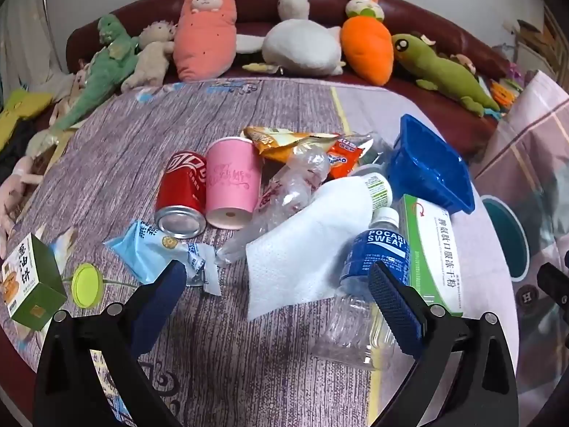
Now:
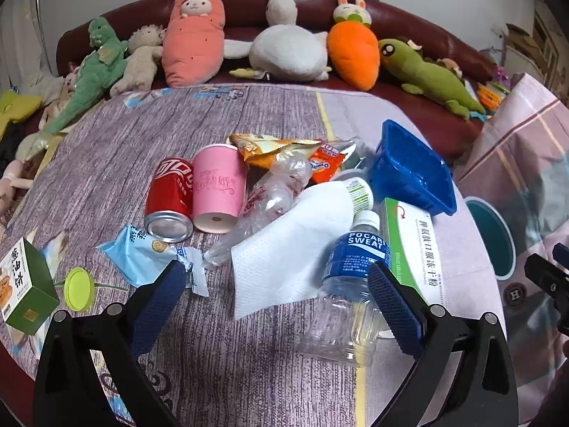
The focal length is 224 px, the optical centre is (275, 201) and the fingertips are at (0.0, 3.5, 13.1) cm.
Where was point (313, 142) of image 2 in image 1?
[330, 135]
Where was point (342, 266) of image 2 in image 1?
[361, 265]
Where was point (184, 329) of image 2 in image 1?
[194, 329]
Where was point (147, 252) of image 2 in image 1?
[157, 248]
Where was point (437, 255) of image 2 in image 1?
[456, 255]
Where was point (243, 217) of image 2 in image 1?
[258, 213]
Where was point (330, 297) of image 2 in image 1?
[348, 297]
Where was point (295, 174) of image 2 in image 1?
[313, 168]
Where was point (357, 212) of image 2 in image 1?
[376, 209]
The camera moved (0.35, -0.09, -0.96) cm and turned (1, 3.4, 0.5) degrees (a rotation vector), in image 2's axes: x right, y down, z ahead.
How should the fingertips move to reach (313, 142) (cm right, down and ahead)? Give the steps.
Same point in image 1: (330, 135)
Lens distortion: small
Without the rotation = (330, 135) rotated by (-1, -3.4, -0.5) degrees = (315, 140)
Shift in x = 315 - 313 = 2 px, too small to triangulate
Estimated depth ~ 26.8 cm
Right of the camera ~ 4.6 cm
Down from the camera ~ -7.4 cm
Offset = (right, down, depth) - fingertips = (4.6, -7.4, 26.8) - (0.0, 3.5, 13.1) = (4.6, -10.9, 13.7) cm
Between the fingers? no
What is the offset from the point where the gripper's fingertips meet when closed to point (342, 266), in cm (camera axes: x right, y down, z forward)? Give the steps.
Same point in image 1: (361, 265)
Lens distortion: small
Without the rotation = (361, 265) rotated by (-1, -3.4, -0.5) degrees = (347, 267)
Shift in x = 347 - 342 = 5 px, too small to triangulate
Estimated depth ~ 18.0 cm
Right of the camera ~ 5.7 cm
Down from the camera ~ 5.5 cm
Offset = (right, down, depth) - fingertips = (5.7, 5.5, 18.0) - (0.0, 3.5, 13.1) = (5.7, 2.0, 4.9) cm
Between the fingers? no
